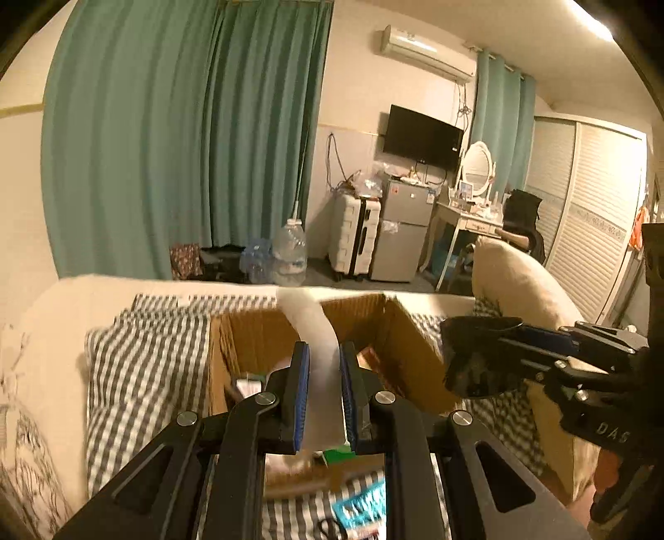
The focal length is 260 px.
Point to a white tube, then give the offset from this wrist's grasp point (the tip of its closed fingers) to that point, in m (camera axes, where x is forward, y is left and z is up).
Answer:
(318,332), offset (0.006, 0.002, 0.009)

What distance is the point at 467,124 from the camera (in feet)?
5.761

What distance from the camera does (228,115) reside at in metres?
1.660

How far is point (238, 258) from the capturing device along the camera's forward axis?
1.998 m

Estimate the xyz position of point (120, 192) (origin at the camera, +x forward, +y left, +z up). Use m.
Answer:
(0.829, 0.907, 0.412)

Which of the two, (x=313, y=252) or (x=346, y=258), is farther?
(x=313, y=252)

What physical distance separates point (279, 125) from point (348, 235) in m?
1.078

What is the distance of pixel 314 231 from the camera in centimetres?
220.9

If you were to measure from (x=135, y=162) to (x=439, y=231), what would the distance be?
7.541ft

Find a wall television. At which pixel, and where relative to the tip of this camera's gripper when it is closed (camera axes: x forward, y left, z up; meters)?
(423, 137), offset (1.654, -0.859, 1.279)

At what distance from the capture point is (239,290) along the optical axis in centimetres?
60.0

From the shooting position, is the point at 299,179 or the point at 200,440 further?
the point at 299,179

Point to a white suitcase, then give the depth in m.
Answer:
(355, 236), 1.821 m

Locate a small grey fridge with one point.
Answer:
[401,232]

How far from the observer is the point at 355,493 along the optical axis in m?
0.256

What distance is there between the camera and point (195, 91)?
4.312 feet

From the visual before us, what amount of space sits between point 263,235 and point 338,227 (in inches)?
28.92

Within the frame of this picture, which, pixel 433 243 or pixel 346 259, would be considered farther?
pixel 433 243

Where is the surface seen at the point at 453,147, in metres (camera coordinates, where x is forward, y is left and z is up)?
(1.821, -1.168, 1.214)

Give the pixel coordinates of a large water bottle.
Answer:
[291, 253]

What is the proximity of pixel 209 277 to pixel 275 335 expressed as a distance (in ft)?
4.964

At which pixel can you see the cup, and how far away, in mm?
[477, 357], 134 mm

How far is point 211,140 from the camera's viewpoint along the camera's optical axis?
5.638 feet
